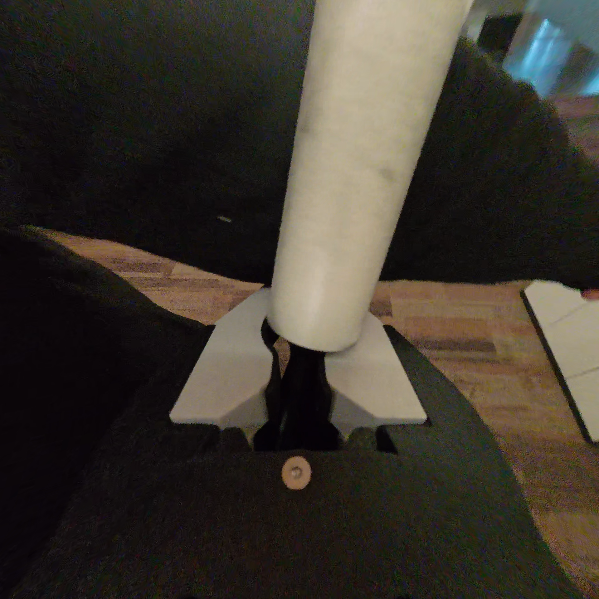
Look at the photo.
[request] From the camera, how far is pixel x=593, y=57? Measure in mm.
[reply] Roughly 2530 mm from the viewpoint.
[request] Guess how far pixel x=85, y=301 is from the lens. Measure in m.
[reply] 0.141 m or so.
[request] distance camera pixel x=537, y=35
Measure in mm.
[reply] I'd say 2348 mm.
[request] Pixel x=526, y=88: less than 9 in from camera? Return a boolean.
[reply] true
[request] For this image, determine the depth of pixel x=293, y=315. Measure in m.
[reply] Roughly 0.071 m from the viewpoint.
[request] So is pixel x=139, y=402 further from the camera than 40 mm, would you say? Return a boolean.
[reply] true
